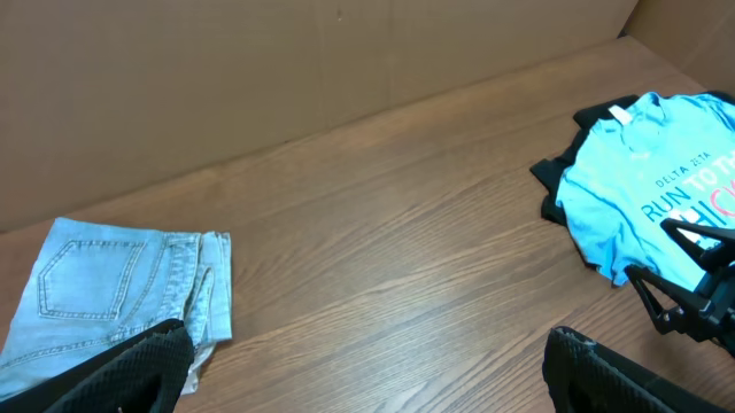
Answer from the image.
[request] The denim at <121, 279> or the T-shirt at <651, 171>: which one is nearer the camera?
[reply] the denim
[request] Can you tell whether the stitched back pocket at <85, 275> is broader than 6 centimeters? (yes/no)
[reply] yes
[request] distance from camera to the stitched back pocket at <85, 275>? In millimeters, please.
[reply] 558 millimeters
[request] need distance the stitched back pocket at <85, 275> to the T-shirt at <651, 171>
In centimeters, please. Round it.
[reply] 102 centimeters
